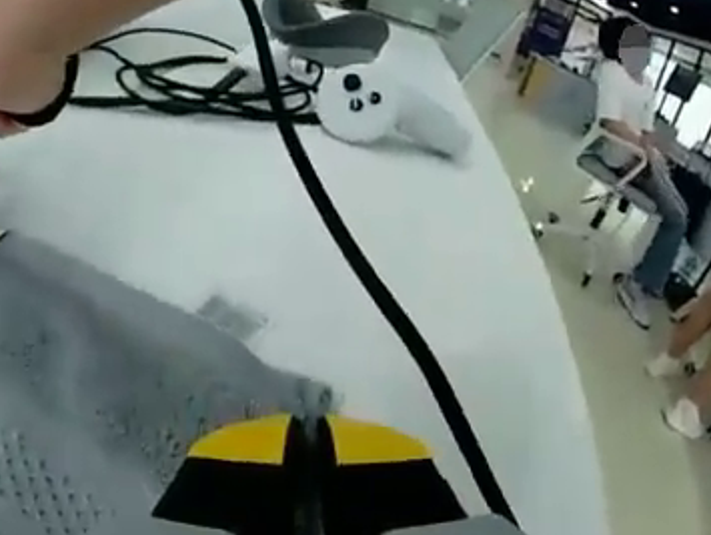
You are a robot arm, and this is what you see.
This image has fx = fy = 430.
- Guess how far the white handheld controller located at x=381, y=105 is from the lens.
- About 0.306 m from the camera.
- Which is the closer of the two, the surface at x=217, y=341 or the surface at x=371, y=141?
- I'd say the surface at x=217, y=341.
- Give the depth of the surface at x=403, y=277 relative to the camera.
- Close to 0.205 m.
